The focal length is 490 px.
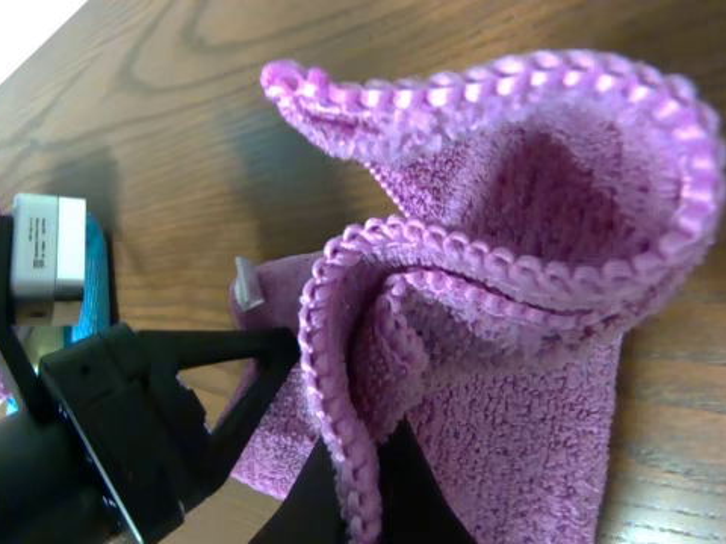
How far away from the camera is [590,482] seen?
0.147 metres

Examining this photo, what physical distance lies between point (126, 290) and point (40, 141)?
0.776ft

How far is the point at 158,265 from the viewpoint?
32.8 centimetres

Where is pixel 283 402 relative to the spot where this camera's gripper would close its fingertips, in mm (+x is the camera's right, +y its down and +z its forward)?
(-37, 26, 131)

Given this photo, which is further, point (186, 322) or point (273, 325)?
point (186, 322)

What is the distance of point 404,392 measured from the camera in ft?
0.288

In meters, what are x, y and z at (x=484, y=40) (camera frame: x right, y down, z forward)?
(0.048, -0.092, 0.192)

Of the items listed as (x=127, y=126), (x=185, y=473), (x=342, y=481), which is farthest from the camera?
(x=127, y=126)

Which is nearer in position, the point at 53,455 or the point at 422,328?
the point at 422,328

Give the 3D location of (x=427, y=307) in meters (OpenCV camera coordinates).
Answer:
(0.011, 0.006, 0.087)

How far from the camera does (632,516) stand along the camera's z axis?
0.495 ft

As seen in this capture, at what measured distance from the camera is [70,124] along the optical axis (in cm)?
43.3

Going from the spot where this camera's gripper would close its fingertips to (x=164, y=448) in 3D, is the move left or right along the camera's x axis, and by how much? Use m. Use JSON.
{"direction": "left", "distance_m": 0.066}

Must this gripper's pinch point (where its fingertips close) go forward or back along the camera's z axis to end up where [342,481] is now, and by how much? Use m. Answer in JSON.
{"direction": "back", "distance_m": 0.030}

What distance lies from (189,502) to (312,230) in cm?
12.9

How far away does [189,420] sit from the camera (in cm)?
17.8

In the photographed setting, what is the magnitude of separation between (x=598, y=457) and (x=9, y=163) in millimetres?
615

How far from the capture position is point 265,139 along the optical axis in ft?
0.883

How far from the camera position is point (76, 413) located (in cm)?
14.6

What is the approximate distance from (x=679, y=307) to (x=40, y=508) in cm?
20.1

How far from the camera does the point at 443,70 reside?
202 millimetres

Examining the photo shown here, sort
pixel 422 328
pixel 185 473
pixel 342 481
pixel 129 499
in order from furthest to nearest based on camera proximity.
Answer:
pixel 185 473, pixel 129 499, pixel 422 328, pixel 342 481

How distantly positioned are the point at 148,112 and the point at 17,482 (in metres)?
0.274

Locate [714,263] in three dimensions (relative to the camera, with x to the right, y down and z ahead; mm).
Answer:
(103, -2, 142)

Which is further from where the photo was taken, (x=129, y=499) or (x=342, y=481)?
(x=129, y=499)

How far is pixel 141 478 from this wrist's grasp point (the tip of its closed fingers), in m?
0.095

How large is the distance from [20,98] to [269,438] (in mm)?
513
